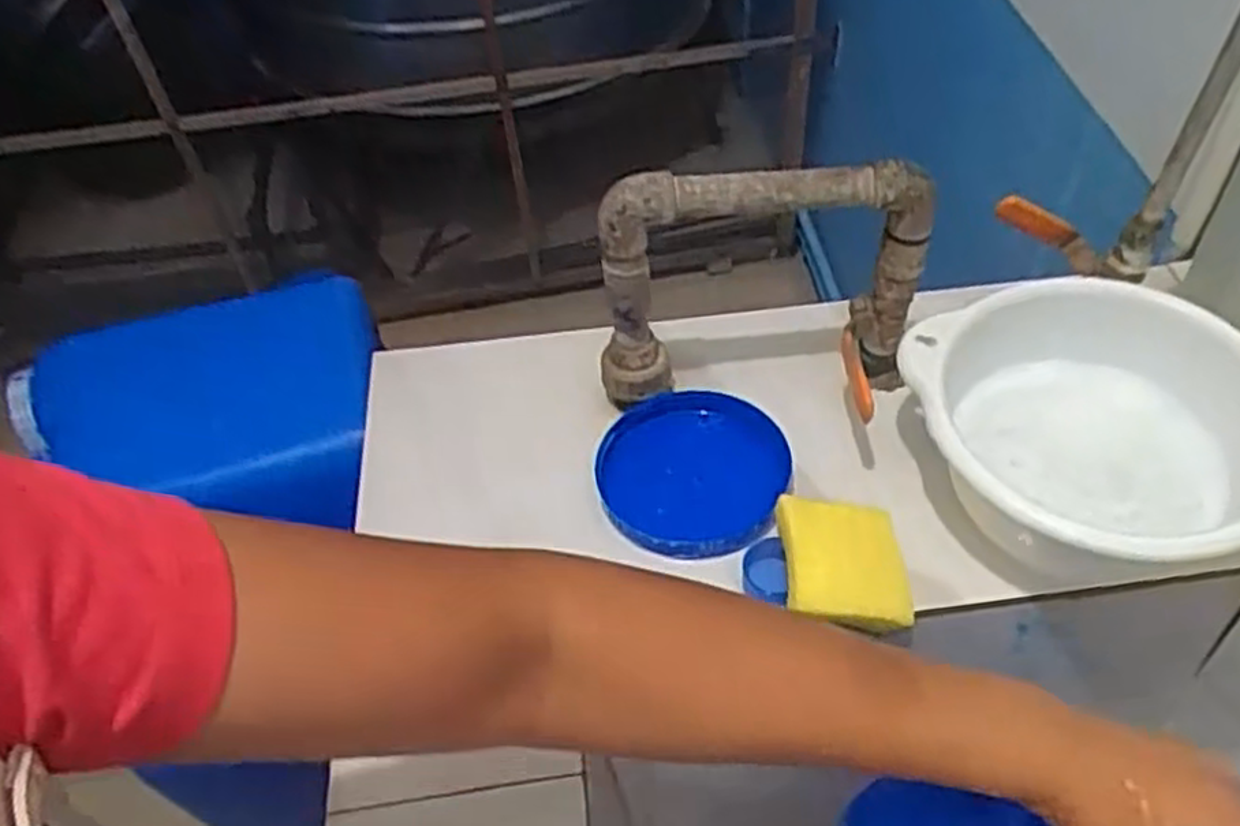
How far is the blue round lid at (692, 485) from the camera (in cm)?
60.1
